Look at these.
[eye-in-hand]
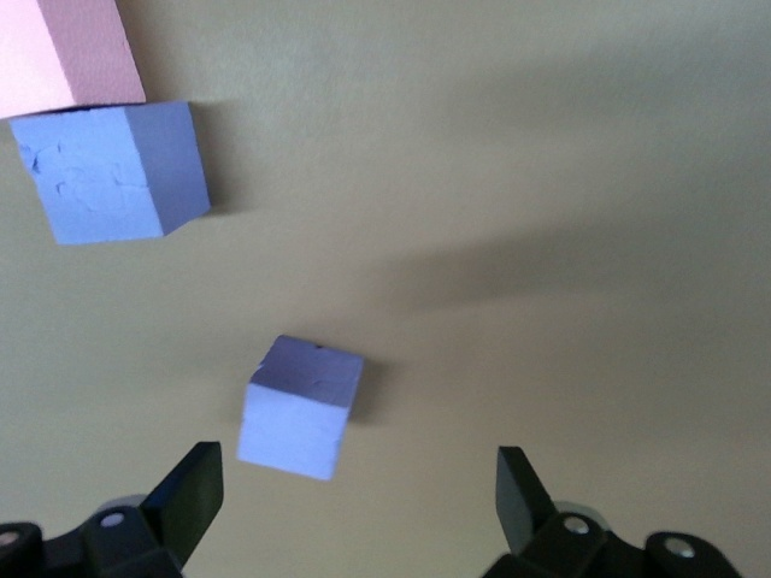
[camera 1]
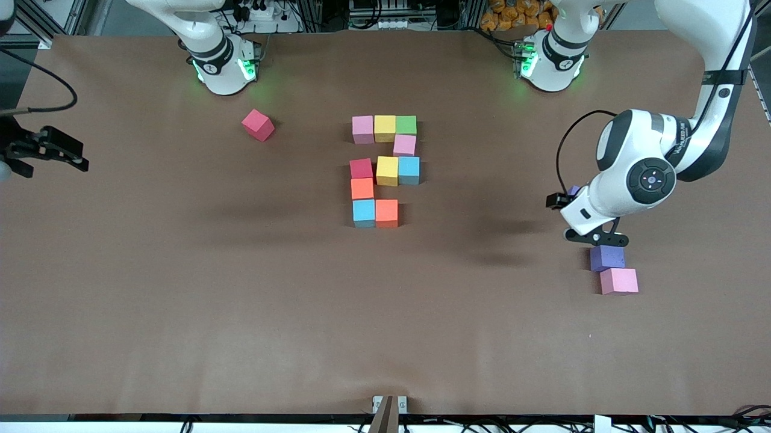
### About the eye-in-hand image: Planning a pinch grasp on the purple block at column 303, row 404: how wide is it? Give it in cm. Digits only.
6.1

